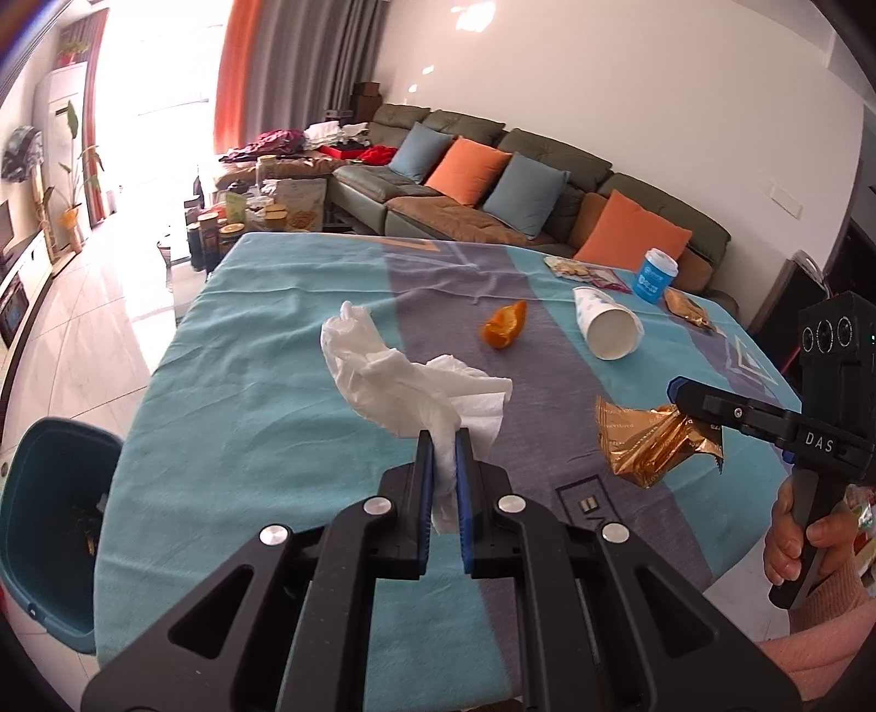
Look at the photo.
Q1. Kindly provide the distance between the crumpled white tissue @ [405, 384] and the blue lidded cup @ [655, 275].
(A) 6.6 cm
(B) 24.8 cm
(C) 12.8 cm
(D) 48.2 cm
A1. (D) 48.2 cm

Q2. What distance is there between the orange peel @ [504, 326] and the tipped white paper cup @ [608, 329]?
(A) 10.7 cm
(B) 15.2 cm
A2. (A) 10.7 cm

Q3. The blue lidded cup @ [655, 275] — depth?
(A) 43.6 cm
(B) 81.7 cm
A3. (A) 43.6 cm

